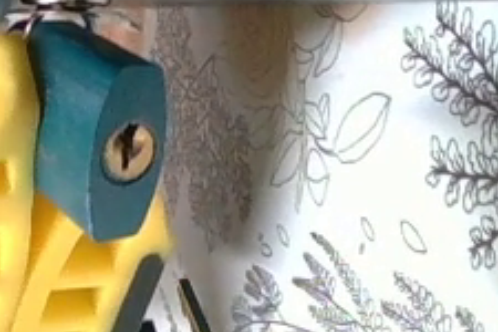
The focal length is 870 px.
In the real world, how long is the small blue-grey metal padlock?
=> I'd say 2.8 centimetres.
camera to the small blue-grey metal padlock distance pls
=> Estimated at 11.2 centimetres.
